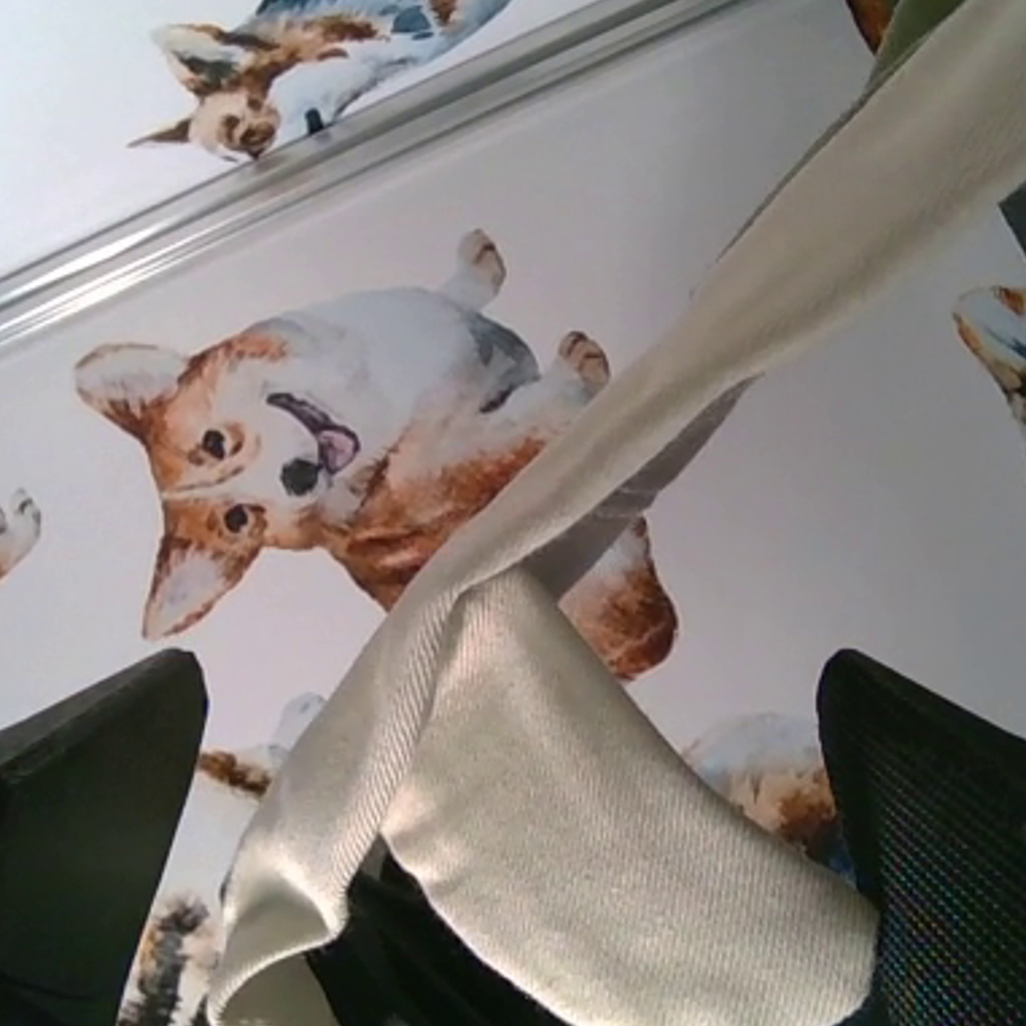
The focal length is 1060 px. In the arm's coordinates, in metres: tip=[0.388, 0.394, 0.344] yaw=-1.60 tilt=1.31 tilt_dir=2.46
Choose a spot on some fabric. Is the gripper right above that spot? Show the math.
Fabric: pixel (477, 741)
Spot straight below the gripper: right of the image
Gap right in the image: about -0.001 m
Gap up in the image: about 0.022 m
Image right, in the arm's axes = (cos(yaw), sin(yaw)) = (cos(-1.60), sin(-1.60)) = (-0.029, -1.000)
Image up, in the arm's axes = (-sin(yaw), cos(yaw)) = (1.000, -0.029)
Move = gap right * image right + gap up * image up = -0.001 * (-0.029, -1.000) + 0.022 * (1.000, -0.029) = (0.022, 0.000) m
Target = tip + move = (0.388, 0.394) + (0.022, 0.000) = (0.410, 0.394) m
Length of the move = sqrt(0.022^2 + 0.000^2) = 0.022 m
Lined up (within 0.02 m)? 0.022 >= 0.02, so no
